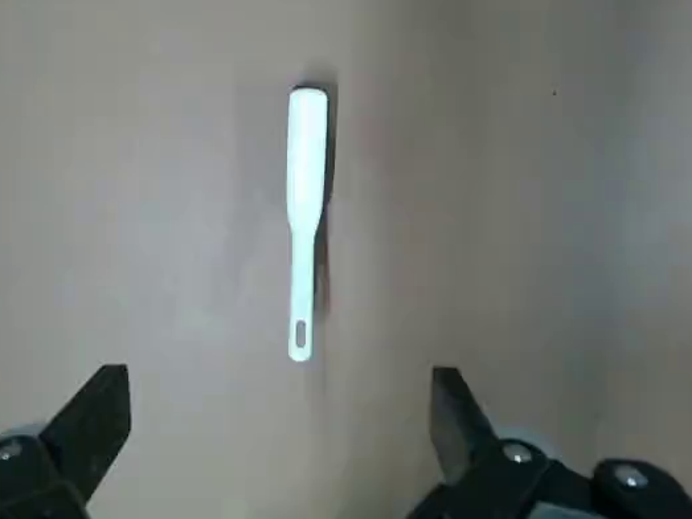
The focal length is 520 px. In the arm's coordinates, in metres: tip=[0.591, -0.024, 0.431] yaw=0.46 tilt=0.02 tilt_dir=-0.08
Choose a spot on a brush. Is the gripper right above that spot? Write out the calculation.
Brush: at (304, 217)
Going straight down, the gripper lands at: (301, 206)
Error right in the picture ≈ 0.003 m
Error up in the picture ≈ -0.013 m
Picture right, in the arm's axes = (cos(yaw), sin(yaw)) = (cos(0.46), sin(0.46)) = (0.896, 0.444)
Picture up, in the arm's axes = (-sin(yaw), cos(yaw)) = (-0.444, 0.896)
Move = error right × picture right + error up × picture up = 0.003 × (0.896, 0.444) + (-0.013) × (-0.444, 0.896) = (0.008, -0.010) m
Target = tip + move = (0.591, -0.024) + (0.008, -0.010) = (0.599, -0.034) m
Length of the move = √(0.008² + (-0.010)²) = 0.013 m
Lined up (within 0.02 m)? 0.013 < 0.02, so yes
